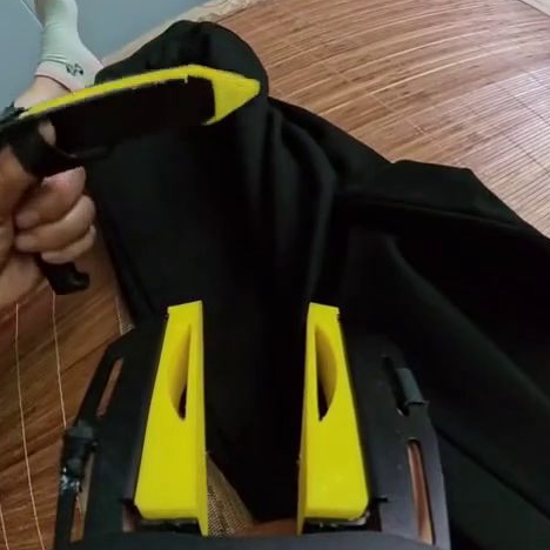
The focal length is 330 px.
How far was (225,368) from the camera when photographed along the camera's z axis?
15.8cm

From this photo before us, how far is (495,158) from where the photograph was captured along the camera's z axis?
19.8cm

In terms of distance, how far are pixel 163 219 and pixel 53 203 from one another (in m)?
0.08

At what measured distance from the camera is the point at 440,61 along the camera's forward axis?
266 mm

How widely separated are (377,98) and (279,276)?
0.19 m

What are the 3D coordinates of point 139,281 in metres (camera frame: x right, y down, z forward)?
(-0.085, 0.003, 0.194)

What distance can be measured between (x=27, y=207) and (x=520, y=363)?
249mm

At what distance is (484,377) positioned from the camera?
12.7cm

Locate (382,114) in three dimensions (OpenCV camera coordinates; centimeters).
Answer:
(8.6, -12.9, 24.2)

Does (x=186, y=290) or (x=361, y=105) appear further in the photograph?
(x=361, y=105)

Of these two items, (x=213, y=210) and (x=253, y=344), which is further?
(x=213, y=210)

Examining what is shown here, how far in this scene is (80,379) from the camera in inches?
7.20

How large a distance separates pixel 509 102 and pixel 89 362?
383 mm

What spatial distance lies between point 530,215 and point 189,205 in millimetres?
221

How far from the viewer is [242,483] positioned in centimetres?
13.2

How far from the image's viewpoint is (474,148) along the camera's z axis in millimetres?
206

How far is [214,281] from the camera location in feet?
0.60

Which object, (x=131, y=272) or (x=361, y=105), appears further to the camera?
(x=361, y=105)

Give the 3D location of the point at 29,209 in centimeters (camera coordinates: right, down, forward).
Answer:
(-11.9, -3.6, 13.3)

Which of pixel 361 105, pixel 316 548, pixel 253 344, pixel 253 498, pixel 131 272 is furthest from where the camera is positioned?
pixel 361 105

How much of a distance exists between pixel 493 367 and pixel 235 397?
0.12 metres

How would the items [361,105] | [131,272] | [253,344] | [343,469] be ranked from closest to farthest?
1. [343,469]
2. [253,344]
3. [131,272]
4. [361,105]

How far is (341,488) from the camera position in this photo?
0.06 m
